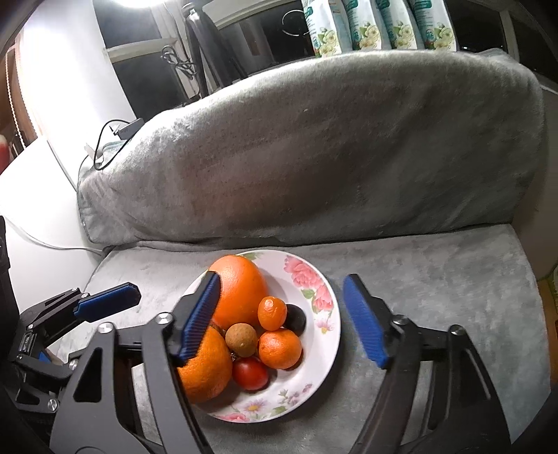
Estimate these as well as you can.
How far is the spot at pixel (x=268, y=389) from me, looking through this camera? No need to be exact. ~5 inches
Is the spot at pixel (x=160, y=67) less than 13 inches out from the lens? (Y/N) N
Give me the range from the camera to the spot at pixel (x=186, y=219). No need to be exact. ~11 inches
From the camera, how far is the spot at pixel (x=307, y=123)? No need to be exact. ~7 inches
Estimate the camera's range to the spot at pixel (x=272, y=344). No need to be exact. ~6 inches
What's the distance from my viewpoint to the spot at pixel (x=364, y=66)? No need to be exact. ~5 inches
Let me know the depth of the spot at pixel (x=157, y=151). No need to be exact. ~8 inches
